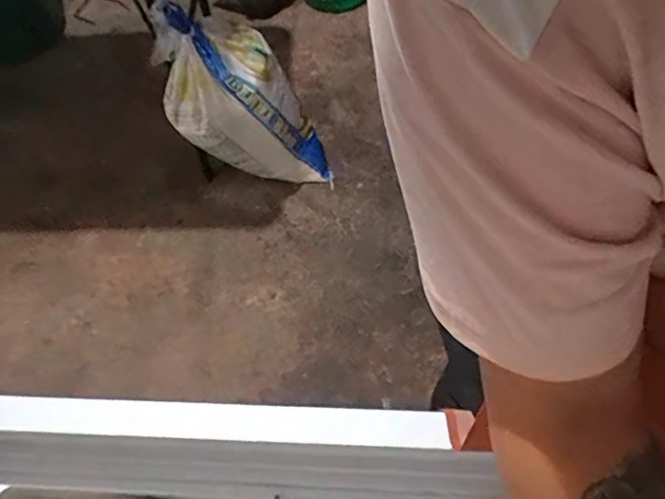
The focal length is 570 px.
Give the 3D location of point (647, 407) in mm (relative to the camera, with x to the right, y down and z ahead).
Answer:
(166, 83, 312)

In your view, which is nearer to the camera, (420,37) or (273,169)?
(420,37)

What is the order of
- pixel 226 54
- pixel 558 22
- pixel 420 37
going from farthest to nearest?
pixel 226 54 → pixel 420 37 → pixel 558 22

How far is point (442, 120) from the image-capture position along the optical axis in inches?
8.18

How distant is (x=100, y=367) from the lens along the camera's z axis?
131.9cm

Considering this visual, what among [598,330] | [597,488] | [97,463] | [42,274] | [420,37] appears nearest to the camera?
[420,37]

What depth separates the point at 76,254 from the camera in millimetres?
1426

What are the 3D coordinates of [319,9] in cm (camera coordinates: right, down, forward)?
(-4.5, -80.3, 190.6)

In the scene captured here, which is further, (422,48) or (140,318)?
(140,318)

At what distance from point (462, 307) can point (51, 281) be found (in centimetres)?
134.4

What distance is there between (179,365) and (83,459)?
79.8cm

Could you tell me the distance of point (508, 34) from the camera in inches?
6.91

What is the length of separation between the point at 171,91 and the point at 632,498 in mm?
1187

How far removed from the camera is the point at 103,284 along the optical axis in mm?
1394

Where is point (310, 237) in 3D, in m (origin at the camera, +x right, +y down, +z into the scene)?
(-0.057, -0.030, 1.490)

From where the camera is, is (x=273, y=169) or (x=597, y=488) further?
(x=273, y=169)

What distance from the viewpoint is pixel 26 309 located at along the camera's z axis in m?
1.384

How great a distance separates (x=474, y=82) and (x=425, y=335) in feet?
3.939

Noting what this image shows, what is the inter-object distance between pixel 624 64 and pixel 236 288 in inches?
50.77

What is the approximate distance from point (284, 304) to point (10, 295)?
67.6cm

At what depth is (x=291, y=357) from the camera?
1.342 m

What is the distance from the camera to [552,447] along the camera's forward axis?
0.996ft

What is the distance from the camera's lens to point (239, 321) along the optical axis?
4.483 ft
